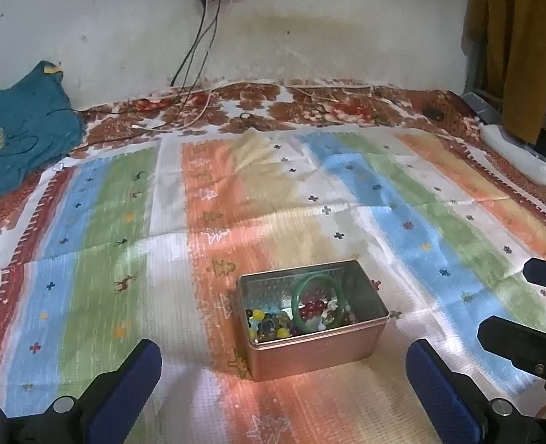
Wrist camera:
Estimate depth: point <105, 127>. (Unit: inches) Roughly 33.4 in
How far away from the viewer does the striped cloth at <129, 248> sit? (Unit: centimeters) Roughly 41.5 cm
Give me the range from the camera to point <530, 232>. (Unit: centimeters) Roughly 52.3 cm
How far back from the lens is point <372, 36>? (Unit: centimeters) Roughly 103.6 cm
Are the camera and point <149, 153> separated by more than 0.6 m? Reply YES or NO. YES
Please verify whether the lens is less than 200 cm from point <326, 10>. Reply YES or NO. YES
